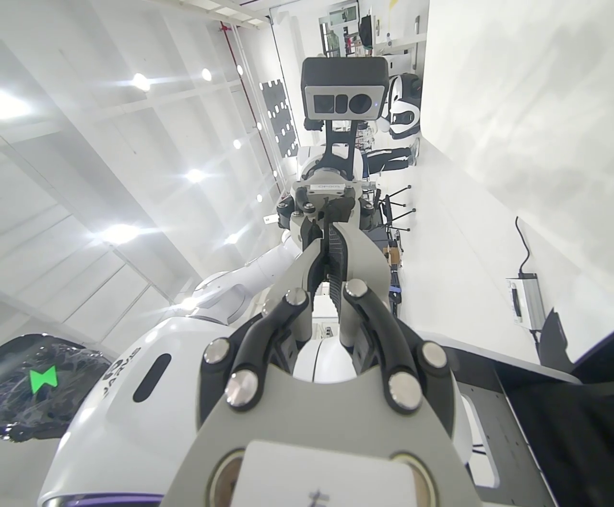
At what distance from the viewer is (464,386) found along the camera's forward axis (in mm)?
458

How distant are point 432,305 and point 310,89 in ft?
9.853

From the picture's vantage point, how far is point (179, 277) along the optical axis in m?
5.015

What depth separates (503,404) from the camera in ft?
1.442

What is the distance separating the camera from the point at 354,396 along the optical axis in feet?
0.189

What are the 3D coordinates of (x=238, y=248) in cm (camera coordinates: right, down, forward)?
(-265.4, 34.6, 651.8)

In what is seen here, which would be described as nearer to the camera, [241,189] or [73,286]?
[73,286]

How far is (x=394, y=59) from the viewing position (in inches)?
110.08

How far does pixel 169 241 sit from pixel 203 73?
434.1 centimetres

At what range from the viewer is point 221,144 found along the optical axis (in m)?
5.921

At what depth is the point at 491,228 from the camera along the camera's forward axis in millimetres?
1398

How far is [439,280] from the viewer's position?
7.909 feet

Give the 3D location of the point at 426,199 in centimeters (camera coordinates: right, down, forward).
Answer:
(127.3, -48.2, 269.1)

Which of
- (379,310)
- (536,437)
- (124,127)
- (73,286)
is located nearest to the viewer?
(379,310)

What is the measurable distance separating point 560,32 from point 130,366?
0.650 meters

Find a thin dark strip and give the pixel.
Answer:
(328,234)

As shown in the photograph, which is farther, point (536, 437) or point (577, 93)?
point (536, 437)

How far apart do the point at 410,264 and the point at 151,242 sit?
17.098 feet
